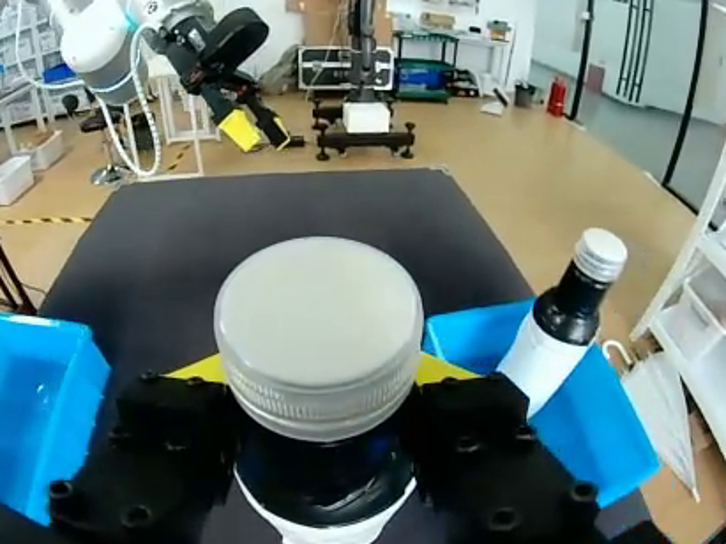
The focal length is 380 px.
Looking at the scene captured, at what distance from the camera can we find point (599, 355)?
31.1 centimetres

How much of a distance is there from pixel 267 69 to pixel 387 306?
14.335ft

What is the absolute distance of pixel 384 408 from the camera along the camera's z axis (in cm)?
7.3

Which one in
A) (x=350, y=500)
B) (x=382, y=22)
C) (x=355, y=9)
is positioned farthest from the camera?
(x=382, y=22)

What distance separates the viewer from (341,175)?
701mm

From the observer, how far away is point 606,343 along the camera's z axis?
1.342 meters

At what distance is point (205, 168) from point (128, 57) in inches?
83.49

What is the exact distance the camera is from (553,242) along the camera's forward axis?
74.54 inches

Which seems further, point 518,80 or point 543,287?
point 518,80

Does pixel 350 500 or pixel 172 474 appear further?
pixel 350 500

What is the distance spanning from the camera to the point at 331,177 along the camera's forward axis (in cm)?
69.4

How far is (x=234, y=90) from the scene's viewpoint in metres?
0.405

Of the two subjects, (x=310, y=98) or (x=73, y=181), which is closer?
(x=73, y=181)

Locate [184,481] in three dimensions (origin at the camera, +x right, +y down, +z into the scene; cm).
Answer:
(-3.2, 4.1, 5.6)

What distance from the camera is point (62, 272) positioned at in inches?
16.95

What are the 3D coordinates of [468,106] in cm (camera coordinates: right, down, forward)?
(116.1, -172.5, 360.4)

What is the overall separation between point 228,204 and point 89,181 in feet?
7.477

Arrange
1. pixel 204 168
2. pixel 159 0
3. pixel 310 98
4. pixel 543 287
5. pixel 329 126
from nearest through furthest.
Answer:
pixel 159 0 → pixel 543 287 → pixel 204 168 → pixel 329 126 → pixel 310 98

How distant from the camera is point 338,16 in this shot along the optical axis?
3.173 meters

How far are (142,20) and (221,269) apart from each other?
34.7 cm

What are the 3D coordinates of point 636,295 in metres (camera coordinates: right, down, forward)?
(1.407, 0.182, 1.550)

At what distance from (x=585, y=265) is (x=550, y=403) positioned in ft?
0.634

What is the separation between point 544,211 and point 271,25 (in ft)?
11.065
